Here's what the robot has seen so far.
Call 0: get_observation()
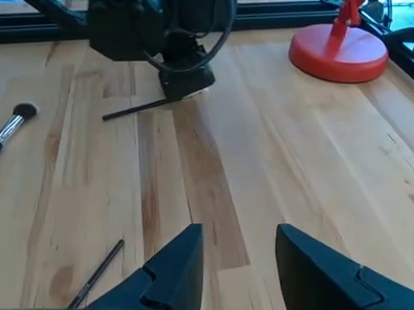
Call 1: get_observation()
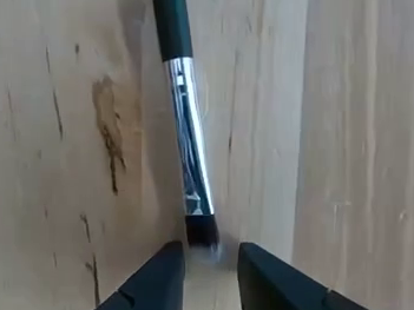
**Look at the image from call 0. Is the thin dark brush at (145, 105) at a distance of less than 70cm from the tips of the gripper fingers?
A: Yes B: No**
A

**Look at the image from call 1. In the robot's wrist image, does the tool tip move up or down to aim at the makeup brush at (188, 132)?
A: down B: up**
B

